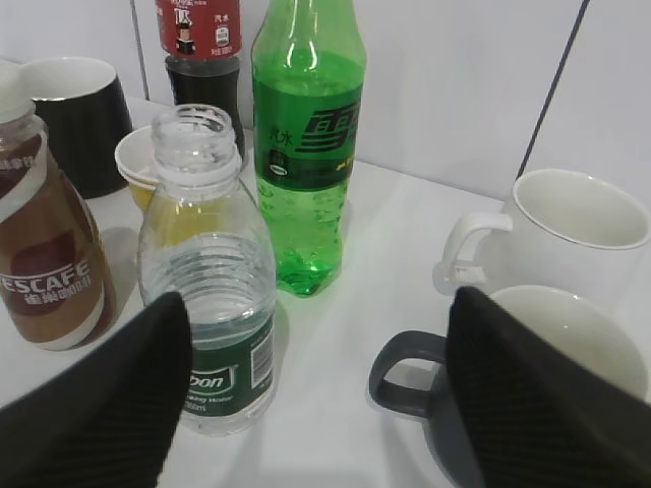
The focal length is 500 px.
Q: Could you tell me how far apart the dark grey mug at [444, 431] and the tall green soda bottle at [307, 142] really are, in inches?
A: 6.2 inches
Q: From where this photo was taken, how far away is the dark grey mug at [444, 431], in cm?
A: 23.9 centimeters
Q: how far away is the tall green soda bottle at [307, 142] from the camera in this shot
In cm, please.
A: 26.2 centimeters
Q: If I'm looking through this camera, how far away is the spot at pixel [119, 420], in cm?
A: 8.2 centimeters
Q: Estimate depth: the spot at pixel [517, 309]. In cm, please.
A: 24.3 centimeters
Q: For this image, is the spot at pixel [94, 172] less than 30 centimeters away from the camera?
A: no
